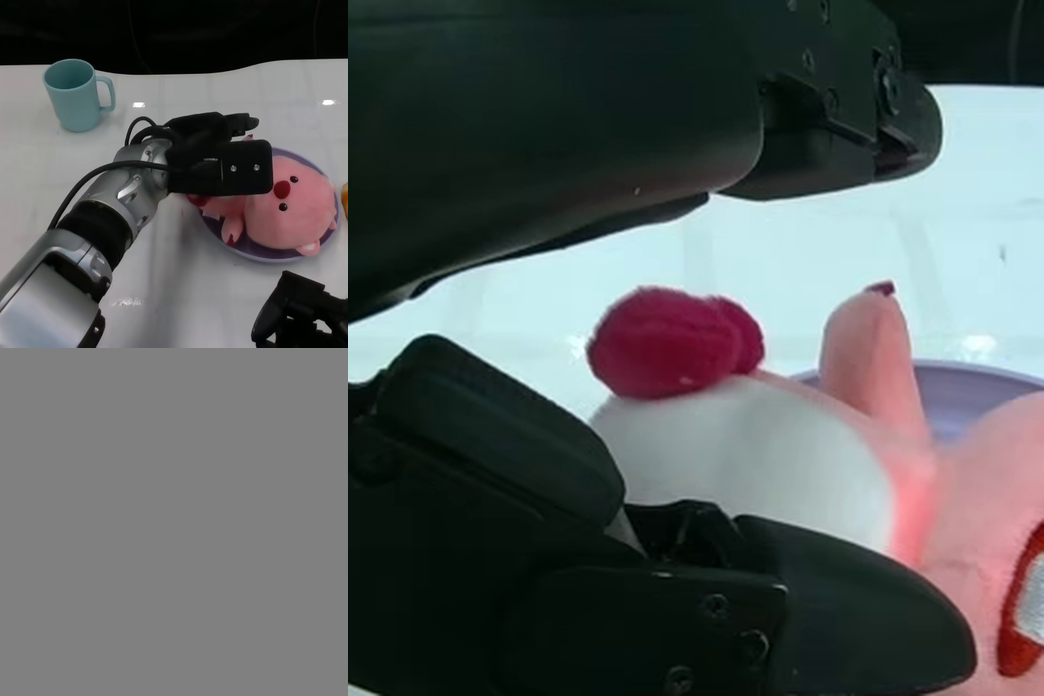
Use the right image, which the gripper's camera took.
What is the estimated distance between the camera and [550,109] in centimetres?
7.2

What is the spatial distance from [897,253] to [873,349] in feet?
0.582

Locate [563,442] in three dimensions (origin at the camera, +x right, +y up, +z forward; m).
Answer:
(-0.015, -0.011, 0.101)

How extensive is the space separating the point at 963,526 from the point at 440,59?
0.393ft

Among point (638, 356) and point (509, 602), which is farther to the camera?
point (638, 356)

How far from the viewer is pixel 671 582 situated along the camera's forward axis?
0.095 meters

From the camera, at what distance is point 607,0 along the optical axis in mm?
76

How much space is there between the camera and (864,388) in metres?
0.196

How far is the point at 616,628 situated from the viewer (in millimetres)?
93

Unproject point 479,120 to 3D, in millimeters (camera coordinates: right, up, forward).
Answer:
(-16, 17, 68)

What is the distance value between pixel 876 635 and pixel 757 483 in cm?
6.0

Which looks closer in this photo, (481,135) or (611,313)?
(481,135)

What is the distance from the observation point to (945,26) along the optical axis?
0.710 metres

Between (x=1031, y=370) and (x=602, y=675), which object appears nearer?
(x=602, y=675)

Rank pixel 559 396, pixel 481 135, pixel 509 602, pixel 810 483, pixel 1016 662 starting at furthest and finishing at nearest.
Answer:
pixel 559 396 > pixel 810 483 > pixel 1016 662 > pixel 509 602 > pixel 481 135

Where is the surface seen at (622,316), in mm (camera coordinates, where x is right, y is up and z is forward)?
(-15, 6, 187)

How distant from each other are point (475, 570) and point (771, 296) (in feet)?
0.884

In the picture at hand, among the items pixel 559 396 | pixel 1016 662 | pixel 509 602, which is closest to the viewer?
pixel 509 602

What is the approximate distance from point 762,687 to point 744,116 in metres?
0.064

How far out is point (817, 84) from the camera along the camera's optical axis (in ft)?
0.407

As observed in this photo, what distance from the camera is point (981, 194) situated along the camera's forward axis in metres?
0.403

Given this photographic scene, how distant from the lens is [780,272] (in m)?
0.360

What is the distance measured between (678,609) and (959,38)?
0.716m
